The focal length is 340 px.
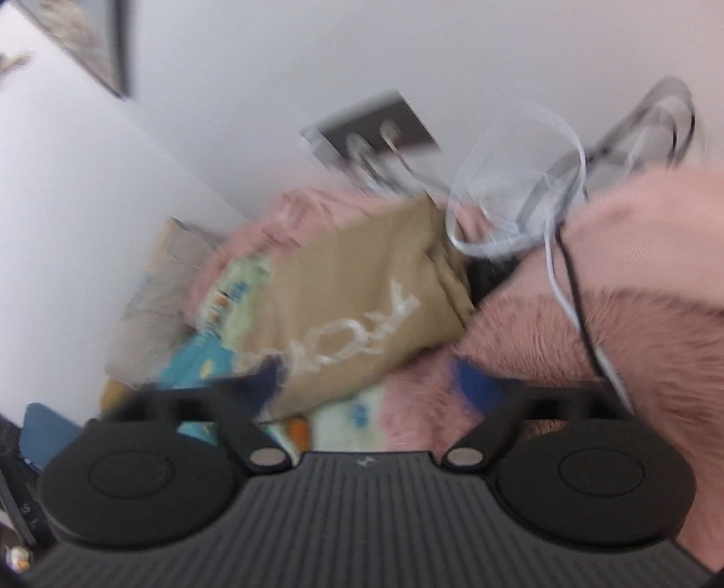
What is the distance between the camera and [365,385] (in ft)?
0.788

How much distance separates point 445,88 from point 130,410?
38.9 centimetres

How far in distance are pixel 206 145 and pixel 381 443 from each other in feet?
3.267

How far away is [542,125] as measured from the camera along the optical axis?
29.0cm

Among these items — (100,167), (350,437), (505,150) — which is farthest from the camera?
(100,167)

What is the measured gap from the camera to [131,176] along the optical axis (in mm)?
1130

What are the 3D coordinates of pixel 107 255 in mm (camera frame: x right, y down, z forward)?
(-1097, -103, 1110)

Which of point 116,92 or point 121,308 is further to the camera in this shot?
point 121,308

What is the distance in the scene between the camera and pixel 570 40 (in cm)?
18.9

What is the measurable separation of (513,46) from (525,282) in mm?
221

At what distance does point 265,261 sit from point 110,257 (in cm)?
102.9

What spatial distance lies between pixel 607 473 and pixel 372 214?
329 millimetres

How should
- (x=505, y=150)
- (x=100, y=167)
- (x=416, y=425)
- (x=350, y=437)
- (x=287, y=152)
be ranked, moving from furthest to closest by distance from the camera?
(x=100, y=167)
(x=287, y=152)
(x=505, y=150)
(x=350, y=437)
(x=416, y=425)

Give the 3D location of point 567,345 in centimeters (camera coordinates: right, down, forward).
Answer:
(8.7, 2.9, 12.7)

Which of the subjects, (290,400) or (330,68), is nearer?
(290,400)

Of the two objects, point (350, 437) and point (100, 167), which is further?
point (100, 167)

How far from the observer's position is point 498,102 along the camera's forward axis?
0.303 metres

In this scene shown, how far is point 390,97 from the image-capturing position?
382 millimetres

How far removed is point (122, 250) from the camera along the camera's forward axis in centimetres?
114.9

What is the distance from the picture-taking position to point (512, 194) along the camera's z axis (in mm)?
359

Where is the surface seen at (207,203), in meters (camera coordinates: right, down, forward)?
(-0.710, -0.340, 1.354)

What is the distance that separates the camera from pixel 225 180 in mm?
1105

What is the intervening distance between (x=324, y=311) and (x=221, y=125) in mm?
667
